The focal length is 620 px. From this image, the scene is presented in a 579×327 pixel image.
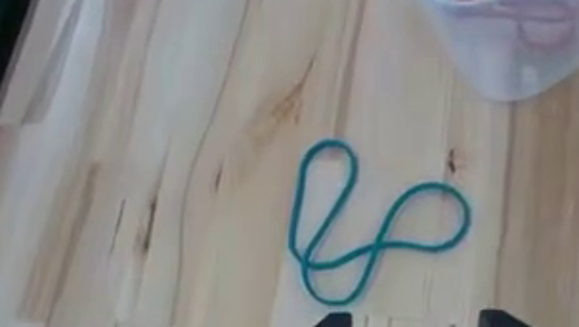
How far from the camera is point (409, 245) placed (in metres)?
0.26

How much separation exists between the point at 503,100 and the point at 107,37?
0.811ft

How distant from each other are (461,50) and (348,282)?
11.8 cm

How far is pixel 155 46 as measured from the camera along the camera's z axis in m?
0.38

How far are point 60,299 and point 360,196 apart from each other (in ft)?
0.56

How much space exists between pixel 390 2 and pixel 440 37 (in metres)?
0.04

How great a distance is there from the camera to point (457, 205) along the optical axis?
0.26 m

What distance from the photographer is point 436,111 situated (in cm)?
27.8

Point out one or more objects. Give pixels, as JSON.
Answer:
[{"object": "blue band", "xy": [375, 243]}]

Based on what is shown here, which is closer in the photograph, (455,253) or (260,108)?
(455,253)

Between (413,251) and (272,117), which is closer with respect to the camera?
(413,251)

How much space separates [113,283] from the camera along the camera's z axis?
12.69 inches

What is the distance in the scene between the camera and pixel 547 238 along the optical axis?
9.16 inches

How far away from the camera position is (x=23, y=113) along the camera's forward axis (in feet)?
1.34

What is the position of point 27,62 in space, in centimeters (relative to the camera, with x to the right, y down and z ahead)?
(-16.5, -6.3, 42.6)

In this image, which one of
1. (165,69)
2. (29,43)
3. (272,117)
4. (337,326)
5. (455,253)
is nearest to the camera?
(337,326)

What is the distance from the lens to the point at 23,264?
1.170ft

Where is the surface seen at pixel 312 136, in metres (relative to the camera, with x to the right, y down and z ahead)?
(0.012, -0.012, 0.303)
